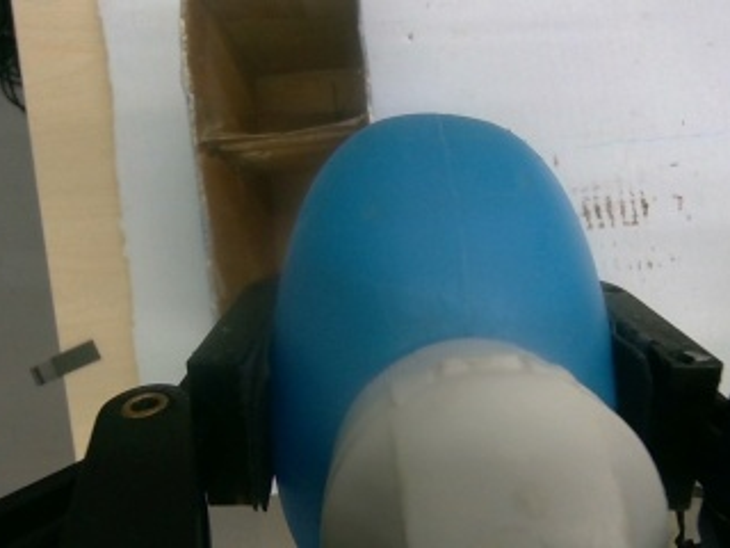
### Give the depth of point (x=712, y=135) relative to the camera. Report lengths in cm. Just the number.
45.0

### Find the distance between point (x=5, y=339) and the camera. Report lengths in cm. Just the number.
109.8

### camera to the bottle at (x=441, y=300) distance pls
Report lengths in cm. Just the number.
7.1

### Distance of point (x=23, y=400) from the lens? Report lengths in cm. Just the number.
110.6

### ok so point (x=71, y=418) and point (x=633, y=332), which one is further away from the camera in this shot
point (x=71, y=418)

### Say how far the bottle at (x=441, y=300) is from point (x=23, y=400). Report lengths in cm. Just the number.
131.6

